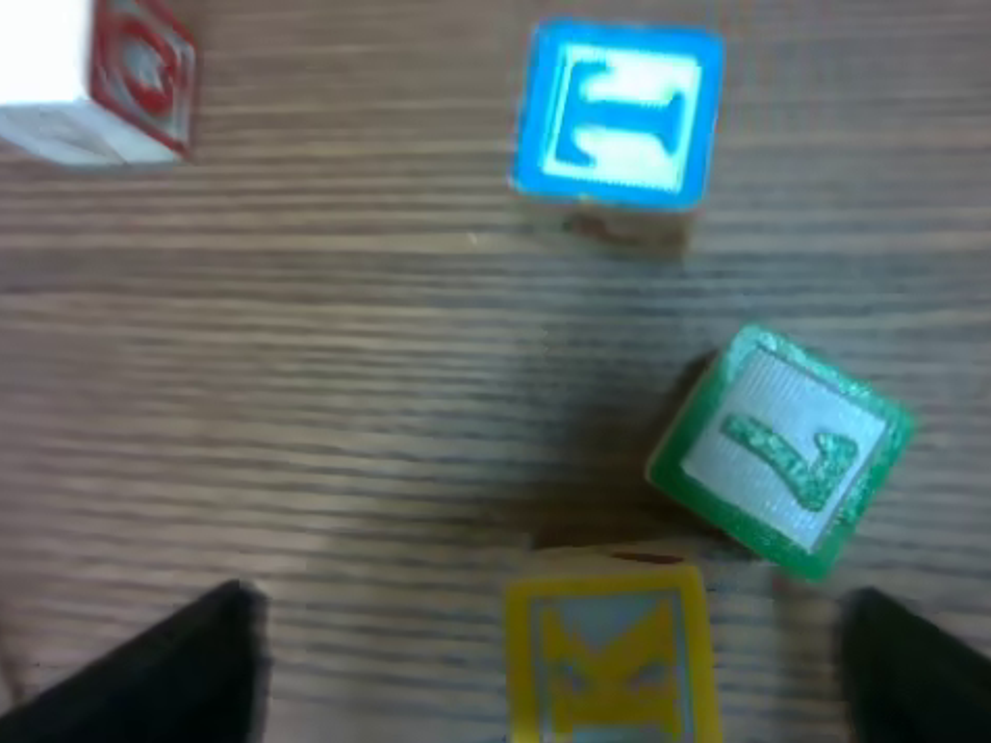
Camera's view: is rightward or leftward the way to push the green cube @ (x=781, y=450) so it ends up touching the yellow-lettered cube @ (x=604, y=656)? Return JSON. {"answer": "leftward"}
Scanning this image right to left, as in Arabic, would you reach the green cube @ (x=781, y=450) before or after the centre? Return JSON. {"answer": "before"}
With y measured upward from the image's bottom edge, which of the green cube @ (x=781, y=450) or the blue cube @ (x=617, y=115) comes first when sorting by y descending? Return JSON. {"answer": "the blue cube"}
